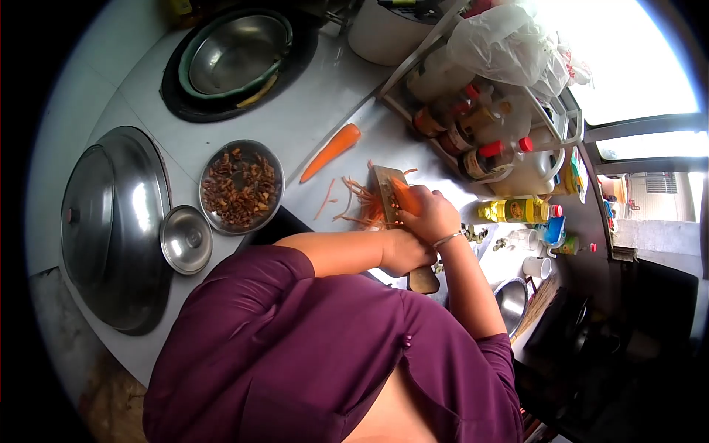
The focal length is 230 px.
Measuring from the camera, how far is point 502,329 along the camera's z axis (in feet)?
1.063

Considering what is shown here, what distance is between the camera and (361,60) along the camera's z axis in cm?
49.4

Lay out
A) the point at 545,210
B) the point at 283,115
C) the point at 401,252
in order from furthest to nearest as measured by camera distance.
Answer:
the point at 545,210 > the point at 283,115 > the point at 401,252

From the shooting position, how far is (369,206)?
22.25 inches

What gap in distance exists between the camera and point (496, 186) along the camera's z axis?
643 mm

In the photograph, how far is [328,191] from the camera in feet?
1.781

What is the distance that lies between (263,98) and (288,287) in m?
0.468

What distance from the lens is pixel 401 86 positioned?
52.6 cm

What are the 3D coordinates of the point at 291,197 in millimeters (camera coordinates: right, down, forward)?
(-190, -74, 509)

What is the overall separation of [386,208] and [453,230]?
0.514ft

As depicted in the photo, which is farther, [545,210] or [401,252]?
[545,210]

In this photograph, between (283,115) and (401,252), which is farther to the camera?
(283,115)

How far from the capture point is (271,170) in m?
0.453

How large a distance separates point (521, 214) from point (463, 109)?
0.345 metres

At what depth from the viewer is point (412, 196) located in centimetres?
43.1

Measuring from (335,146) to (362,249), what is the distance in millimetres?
291

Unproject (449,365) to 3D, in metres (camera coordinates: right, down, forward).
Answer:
(0.085, 0.150, 0.207)

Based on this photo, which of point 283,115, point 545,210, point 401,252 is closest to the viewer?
point 401,252

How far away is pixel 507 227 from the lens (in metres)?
0.727

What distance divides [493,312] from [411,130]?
52.2cm

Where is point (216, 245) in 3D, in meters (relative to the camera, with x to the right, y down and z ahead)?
(-0.343, 0.036, 0.414)

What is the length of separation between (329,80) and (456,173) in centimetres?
45.1
